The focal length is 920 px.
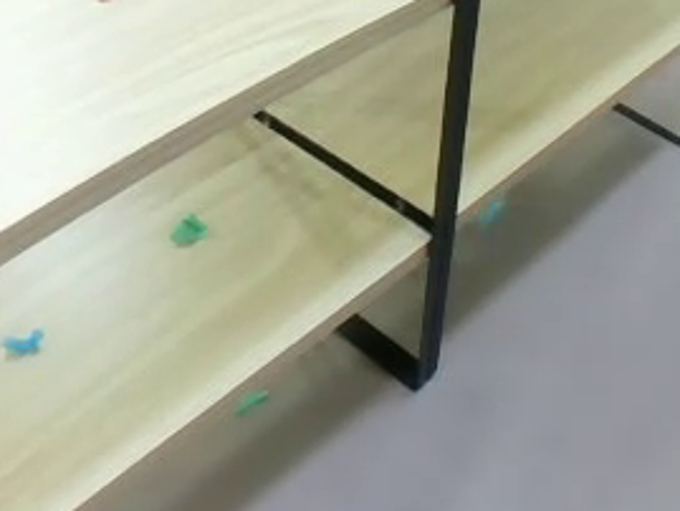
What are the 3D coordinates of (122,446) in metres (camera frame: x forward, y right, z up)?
(0.485, -0.119, -0.104)

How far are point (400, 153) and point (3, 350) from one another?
0.331 meters

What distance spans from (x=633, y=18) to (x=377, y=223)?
1.498ft

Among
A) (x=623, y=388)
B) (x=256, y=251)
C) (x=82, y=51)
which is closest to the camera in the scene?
(x=82, y=51)

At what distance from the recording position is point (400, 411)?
28.40 inches

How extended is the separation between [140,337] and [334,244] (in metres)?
0.149

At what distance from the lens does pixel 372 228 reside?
2.074 feet

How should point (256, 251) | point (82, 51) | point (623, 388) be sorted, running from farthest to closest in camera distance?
point (623, 388)
point (256, 251)
point (82, 51)

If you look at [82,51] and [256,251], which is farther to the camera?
[256,251]

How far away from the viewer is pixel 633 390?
0.750 meters

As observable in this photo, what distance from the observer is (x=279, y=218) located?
0.634m

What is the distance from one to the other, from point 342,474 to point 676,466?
0.887 feet

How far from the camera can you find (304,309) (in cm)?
57.1

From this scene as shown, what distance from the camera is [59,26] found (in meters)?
0.451

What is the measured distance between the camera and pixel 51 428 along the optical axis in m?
0.493

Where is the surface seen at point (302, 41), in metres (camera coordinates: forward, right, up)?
(0.442, -0.018, 0.105)

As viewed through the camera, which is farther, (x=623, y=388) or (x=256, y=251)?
(x=623, y=388)

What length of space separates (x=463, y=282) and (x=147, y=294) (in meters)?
0.353

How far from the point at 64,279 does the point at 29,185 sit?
24.2 centimetres

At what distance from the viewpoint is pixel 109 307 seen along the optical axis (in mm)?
568

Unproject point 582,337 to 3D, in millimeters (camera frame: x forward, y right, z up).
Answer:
(796, 217, -71)

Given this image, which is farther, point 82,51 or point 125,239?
point 125,239

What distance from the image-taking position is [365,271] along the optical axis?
60.1cm
